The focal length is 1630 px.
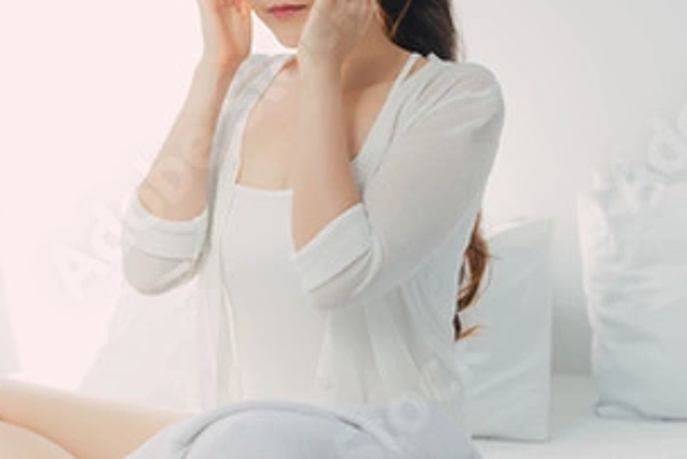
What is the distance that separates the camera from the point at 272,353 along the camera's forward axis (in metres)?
1.93

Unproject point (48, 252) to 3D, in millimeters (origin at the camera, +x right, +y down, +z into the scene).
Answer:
(-607, 47, 3332)

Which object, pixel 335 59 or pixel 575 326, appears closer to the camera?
pixel 335 59

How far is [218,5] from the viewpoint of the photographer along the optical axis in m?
2.08

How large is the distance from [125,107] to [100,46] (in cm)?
14

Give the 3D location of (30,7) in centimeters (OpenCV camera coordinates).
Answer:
(-64, -45, 330)

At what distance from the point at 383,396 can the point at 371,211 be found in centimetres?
21

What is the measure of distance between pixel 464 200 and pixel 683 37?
1325 millimetres

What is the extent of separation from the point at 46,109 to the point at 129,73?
0.20m

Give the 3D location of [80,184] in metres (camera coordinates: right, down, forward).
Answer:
(-0.54, -0.09, 3.30)

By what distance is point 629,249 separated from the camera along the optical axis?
9.36 feet

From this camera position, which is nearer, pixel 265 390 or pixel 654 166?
pixel 265 390

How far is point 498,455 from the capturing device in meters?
2.58

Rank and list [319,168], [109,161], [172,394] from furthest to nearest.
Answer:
[109,161] → [172,394] → [319,168]

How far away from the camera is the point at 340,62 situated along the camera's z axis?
6.15 feet

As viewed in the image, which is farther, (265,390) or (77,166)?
(77,166)

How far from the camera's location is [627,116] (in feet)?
10.1

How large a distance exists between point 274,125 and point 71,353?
4.77 ft

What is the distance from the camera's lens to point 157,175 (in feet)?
6.47

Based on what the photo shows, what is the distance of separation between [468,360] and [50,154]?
106 centimetres

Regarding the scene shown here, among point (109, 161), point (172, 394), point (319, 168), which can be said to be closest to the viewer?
point (319, 168)

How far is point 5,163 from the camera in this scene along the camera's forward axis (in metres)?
3.33

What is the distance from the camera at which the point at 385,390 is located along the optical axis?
6.14 ft
